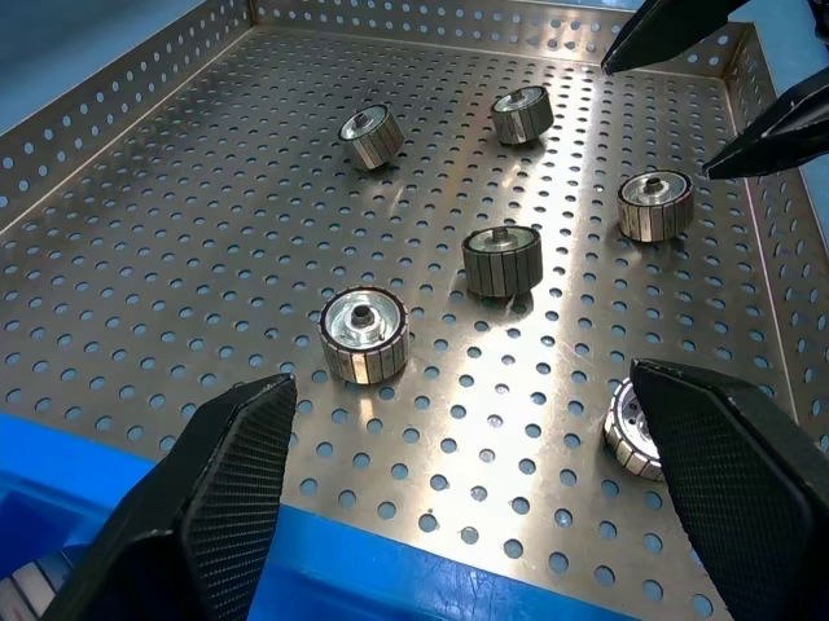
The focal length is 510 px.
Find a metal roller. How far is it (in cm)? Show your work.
Position in the image: (364, 322)
Edge pixels: (363, 287), (363, 383)
Size in pixels = 383 - 287 = 96 px
Real size ≈ 4.1 cm
Distance from the camera = focal length * real size / size in pixels = 510 * 4.1 / 96 = 21.8 cm
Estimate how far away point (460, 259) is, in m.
0.264
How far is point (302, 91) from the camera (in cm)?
37.3
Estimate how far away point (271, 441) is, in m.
0.089
